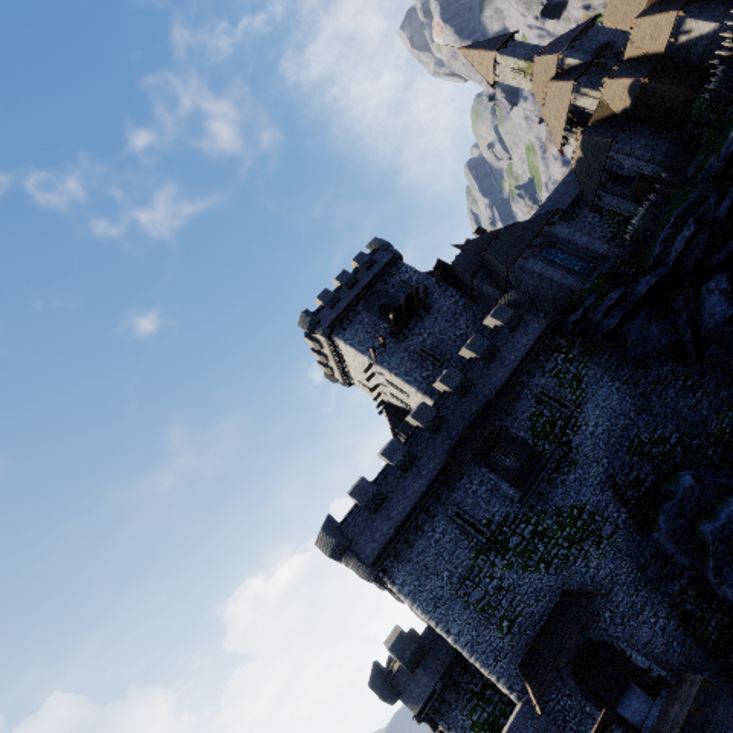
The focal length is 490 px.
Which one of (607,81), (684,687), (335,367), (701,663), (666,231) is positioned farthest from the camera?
(335,367)

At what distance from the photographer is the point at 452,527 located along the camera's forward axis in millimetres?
28326

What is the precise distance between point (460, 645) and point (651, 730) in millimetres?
8640

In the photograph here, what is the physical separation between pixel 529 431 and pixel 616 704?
15.4 m

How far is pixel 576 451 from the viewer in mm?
29164

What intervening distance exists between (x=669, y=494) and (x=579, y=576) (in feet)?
20.5

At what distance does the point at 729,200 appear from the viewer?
27851 millimetres

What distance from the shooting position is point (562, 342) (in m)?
32.5

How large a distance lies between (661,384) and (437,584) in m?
17.8

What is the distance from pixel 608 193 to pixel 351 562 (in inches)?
1356

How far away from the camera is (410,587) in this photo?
89.5ft

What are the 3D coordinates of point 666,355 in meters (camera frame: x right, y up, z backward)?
(18.48, 0.81, -30.24)

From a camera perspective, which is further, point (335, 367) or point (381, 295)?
point (335, 367)

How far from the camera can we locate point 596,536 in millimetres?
26954

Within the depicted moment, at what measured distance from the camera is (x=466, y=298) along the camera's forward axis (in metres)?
41.9

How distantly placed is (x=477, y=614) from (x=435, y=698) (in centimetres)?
709

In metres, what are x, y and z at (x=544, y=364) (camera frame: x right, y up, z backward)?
(11.65, 0.26, -32.00)

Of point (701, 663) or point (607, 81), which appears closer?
point (701, 663)

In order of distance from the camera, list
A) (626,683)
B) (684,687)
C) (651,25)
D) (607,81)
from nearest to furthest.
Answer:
(684,687), (626,683), (651,25), (607,81)

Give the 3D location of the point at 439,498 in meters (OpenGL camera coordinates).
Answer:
(4.29, -7.59, -29.06)

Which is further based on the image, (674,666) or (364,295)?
(364,295)

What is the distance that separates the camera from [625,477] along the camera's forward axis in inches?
1096

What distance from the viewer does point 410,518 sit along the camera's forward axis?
28.6m
